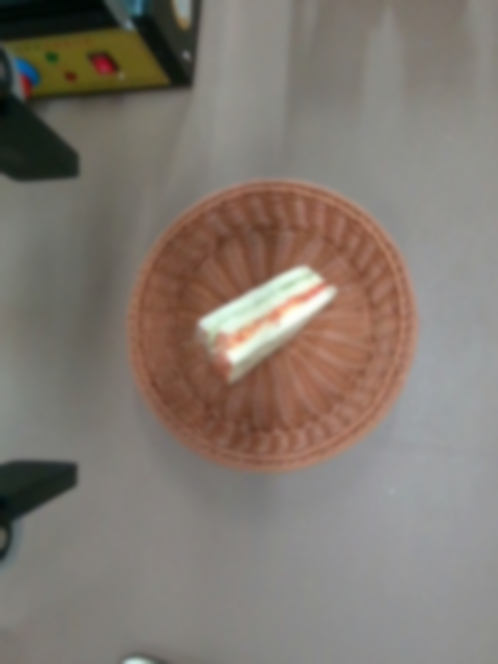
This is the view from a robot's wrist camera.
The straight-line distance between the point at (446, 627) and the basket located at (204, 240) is 46.8 cm.
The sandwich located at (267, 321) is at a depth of 43.9 cm.
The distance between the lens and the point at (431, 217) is 50.9 cm.
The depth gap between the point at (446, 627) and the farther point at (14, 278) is 15.5 cm.
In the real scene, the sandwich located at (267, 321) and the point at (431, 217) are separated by 21.4 cm, point to point.
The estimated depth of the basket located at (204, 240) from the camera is 53.9 cm.
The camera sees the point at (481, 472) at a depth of 47.3 cm.
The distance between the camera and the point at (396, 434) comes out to 49.4 cm.
